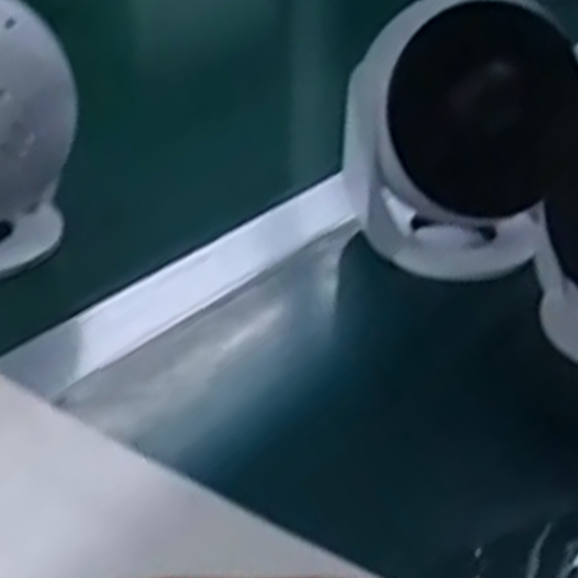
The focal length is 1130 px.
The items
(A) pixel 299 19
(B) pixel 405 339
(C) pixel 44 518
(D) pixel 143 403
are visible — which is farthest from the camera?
(A) pixel 299 19

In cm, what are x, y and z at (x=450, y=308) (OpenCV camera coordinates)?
(7.7, 0.9, 53.1)

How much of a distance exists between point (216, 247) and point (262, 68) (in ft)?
2.771

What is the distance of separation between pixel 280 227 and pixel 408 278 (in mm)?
75

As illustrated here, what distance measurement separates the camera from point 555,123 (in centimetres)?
49.9

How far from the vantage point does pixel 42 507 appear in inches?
15.78

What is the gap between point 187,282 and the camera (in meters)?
0.582

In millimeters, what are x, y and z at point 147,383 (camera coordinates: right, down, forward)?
(-59, 40, 479)

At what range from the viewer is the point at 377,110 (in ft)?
1.753

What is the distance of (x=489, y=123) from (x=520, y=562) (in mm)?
218

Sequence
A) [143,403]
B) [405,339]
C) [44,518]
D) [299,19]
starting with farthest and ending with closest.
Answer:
[299,19] > [405,339] > [143,403] > [44,518]

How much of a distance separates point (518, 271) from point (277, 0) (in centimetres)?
86.8

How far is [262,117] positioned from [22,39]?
92.4 cm

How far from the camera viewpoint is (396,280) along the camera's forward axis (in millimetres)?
555

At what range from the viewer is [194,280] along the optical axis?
22.85 inches

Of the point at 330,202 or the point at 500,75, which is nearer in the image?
the point at 500,75

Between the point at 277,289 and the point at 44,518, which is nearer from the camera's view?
the point at 44,518

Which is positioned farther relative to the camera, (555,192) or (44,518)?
(555,192)

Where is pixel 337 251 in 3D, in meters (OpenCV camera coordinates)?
(0.024, -0.019, 0.568)

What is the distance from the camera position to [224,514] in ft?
1.343

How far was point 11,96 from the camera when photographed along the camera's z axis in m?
0.503

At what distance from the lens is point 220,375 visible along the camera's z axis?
48.3 cm

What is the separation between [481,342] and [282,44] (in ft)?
2.977
